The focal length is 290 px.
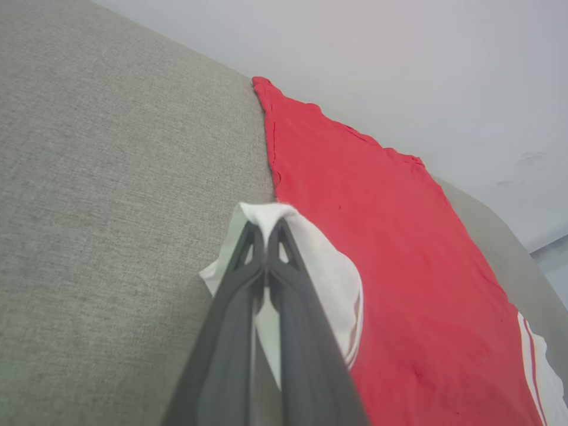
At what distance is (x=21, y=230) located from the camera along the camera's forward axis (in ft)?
0.472

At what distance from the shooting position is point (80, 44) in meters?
0.253

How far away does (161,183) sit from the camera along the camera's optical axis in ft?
0.661

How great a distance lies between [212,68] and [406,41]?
40.0 centimetres

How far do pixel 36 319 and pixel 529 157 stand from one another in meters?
1.042

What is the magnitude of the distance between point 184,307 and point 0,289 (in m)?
0.087

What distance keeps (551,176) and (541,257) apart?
425 millimetres

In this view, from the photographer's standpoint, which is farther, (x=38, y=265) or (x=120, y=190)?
(x=120, y=190)

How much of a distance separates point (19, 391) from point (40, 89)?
0.195 m

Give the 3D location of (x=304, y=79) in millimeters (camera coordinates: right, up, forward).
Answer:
(42, 276, 587)

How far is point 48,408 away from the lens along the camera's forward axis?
120 mm

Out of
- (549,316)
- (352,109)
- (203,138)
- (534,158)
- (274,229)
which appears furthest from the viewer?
(534,158)

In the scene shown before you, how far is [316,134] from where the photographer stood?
1.216 ft

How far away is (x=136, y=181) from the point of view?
19.2 cm

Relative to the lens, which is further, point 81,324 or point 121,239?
point 121,239

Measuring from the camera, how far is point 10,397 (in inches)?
4.52

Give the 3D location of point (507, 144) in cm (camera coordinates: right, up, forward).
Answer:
(58.5, 17.9, 74.1)

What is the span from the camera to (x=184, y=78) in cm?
30.5

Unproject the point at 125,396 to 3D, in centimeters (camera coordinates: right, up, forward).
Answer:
(-7.5, -8.7, 13.5)

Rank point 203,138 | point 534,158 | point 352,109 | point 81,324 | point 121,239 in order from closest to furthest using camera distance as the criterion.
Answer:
point 81,324, point 121,239, point 203,138, point 352,109, point 534,158

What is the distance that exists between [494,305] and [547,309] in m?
0.226

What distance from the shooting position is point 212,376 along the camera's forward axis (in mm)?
53

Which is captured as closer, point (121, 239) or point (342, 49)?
point (121, 239)
